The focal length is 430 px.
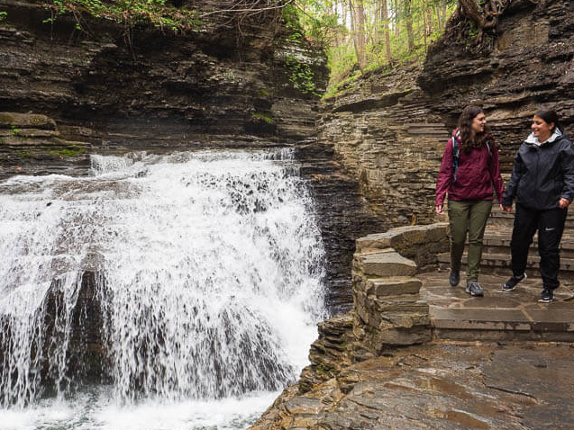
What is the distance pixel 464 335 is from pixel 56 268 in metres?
5.75

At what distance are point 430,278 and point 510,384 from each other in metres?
2.51

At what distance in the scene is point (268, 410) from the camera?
4.49 m

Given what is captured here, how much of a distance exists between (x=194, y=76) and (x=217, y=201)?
567cm

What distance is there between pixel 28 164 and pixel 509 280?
32.2 feet

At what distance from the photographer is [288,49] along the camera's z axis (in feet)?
49.3

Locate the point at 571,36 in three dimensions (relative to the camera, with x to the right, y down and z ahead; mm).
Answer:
(5536, -3523, 9342)

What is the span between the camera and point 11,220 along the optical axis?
7113mm

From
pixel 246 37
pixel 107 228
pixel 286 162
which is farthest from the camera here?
pixel 246 37

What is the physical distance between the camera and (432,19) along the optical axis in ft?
73.8

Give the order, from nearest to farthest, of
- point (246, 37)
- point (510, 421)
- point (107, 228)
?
point (510, 421) → point (107, 228) → point (246, 37)

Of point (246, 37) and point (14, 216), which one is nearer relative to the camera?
point (14, 216)

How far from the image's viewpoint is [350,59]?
85.6ft

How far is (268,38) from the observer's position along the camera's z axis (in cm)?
1426

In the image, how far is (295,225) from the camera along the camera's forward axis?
948cm

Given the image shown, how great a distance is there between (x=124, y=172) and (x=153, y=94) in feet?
10.6

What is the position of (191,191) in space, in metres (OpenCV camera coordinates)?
(-2.17, -0.53, 9.36)

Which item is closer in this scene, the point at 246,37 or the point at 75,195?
the point at 75,195

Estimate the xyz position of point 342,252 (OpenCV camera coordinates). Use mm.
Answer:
(1151, 816, 9417)

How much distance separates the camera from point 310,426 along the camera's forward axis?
2.99 metres

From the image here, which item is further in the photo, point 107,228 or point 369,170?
point 369,170

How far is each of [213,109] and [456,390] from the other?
12006 mm

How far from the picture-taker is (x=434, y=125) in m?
10.6
